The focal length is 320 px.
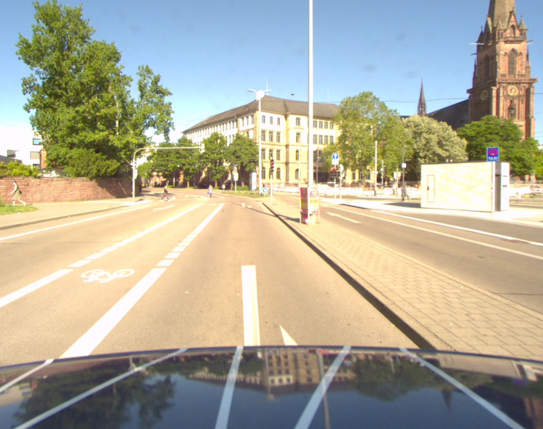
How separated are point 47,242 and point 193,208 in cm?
1214

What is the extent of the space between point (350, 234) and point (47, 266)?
27.7ft

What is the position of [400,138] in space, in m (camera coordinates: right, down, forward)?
(26.25, -15.93, 67.45)

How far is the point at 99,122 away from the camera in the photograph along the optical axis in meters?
32.1

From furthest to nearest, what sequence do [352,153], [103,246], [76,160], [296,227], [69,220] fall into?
1. [352,153]
2. [76,160]
3. [69,220]
4. [296,227]
5. [103,246]

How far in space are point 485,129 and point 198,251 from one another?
94.8 m

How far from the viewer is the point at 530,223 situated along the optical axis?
47.4ft

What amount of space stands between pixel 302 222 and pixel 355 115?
6506cm

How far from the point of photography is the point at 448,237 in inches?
423

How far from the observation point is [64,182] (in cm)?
2663

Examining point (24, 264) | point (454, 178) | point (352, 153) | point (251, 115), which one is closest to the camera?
point (24, 264)

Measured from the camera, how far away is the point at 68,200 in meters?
27.1

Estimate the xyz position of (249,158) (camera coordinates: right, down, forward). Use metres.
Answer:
(-4.93, -11.85, 65.85)

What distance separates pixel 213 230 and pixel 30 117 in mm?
32379

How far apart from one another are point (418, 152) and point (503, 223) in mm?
65599

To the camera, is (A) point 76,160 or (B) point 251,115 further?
(B) point 251,115

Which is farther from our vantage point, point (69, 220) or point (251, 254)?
point (69, 220)

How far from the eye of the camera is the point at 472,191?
19.0m

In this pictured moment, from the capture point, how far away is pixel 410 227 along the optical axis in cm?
1301

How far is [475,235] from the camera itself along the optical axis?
11424 mm

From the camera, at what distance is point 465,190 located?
1923 cm

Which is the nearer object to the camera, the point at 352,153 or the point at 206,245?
the point at 206,245

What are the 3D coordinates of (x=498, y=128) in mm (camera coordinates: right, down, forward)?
(54739, -21227, 81756)
